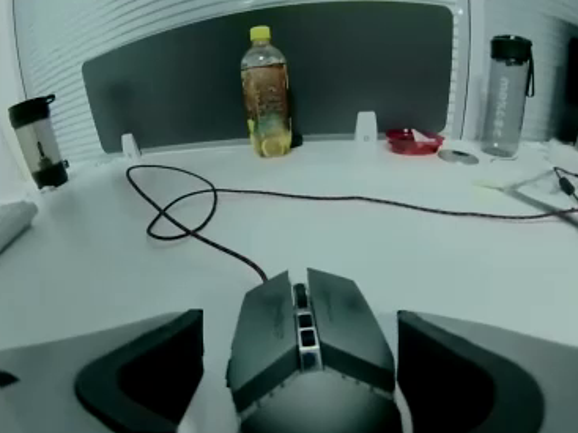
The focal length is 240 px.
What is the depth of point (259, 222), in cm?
22.4
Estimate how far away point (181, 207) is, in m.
0.263
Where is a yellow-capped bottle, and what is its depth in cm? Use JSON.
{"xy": [265, 93], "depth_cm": 34.6}
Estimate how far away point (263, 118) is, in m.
0.364
